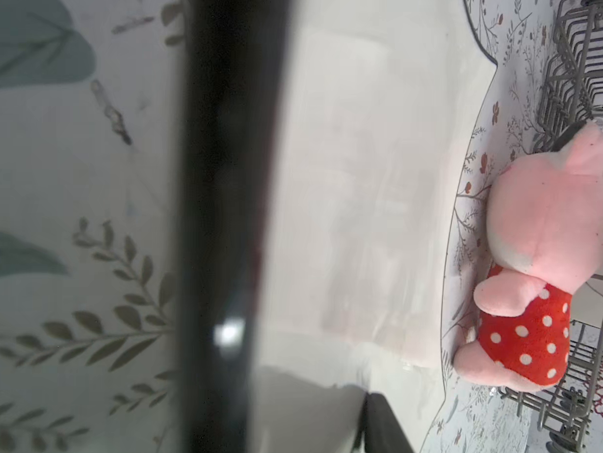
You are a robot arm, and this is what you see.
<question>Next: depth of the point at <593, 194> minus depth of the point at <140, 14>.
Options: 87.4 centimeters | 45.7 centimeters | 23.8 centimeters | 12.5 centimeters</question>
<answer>12.5 centimeters</answer>
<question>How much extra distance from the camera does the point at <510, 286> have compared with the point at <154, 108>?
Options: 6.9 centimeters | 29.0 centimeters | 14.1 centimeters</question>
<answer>14.1 centimeters</answer>
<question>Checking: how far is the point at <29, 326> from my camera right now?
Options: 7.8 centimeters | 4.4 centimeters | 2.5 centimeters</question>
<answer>7.8 centimeters</answer>
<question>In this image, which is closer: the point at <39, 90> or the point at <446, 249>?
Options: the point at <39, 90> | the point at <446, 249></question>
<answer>the point at <39, 90></answer>
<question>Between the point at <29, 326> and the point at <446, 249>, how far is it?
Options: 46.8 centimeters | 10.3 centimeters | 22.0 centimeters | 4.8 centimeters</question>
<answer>22.0 centimeters</answer>
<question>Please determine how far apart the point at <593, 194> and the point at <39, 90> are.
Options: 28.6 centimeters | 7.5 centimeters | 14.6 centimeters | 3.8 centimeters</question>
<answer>28.6 centimeters</answer>
